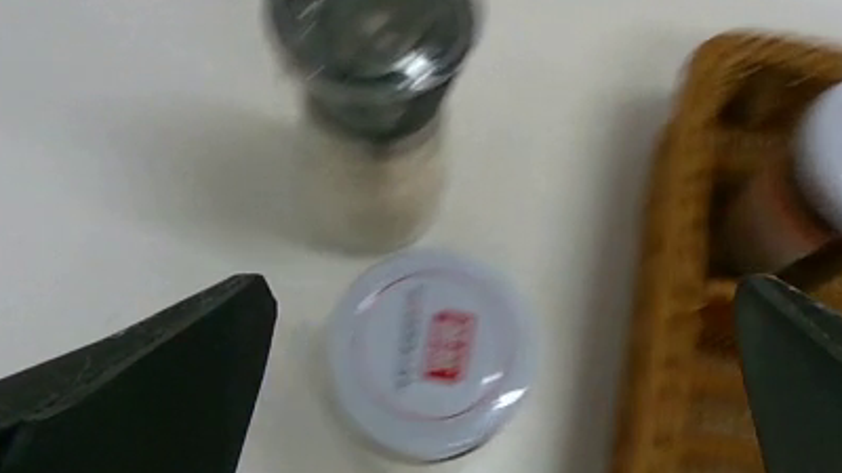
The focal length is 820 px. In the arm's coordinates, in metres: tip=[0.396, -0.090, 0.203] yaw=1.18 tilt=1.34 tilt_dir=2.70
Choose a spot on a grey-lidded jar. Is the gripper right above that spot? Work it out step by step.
Grey-lidded jar: pixel (369, 7)
Going straight down, the gripper lands at: (438, 407)
Gap right in the image ~ -0.030 m
Gap up in the image ~ 0.105 m
Image right, in the arm's axes = (cos(yaw), sin(yaw)) = (cos(1.18), sin(1.18)) = (0.381, 0.925)
Image up, in the arm's axes = (-sin(yaw), cos(yaw)) = (-0.925, 0.381)
Move = gap right * image right + gap up * image up = -0.030 * (0.381, 0.925) + 0.105 * (-0.925, 0.381) = (-0.109, 0.012) m
New position = tip + move = (0.396, -0.090) + (-0.109, 0.012) = (0.287, -0.078) m
Distance to move = sqrt((-0.109)**2 + 0.012**2) = 0.110 m
Lined up (within 0.02 m)? 0.110 >= 0.02, so no
